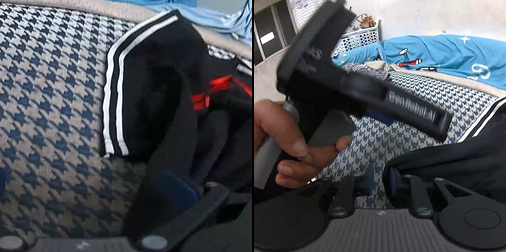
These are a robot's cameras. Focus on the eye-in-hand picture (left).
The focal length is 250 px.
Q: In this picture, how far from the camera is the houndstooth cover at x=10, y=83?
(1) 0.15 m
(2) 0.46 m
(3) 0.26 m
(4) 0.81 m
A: 3
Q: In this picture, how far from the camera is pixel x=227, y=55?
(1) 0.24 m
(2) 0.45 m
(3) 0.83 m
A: 2
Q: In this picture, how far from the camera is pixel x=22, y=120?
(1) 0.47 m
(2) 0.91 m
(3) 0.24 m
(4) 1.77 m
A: 3
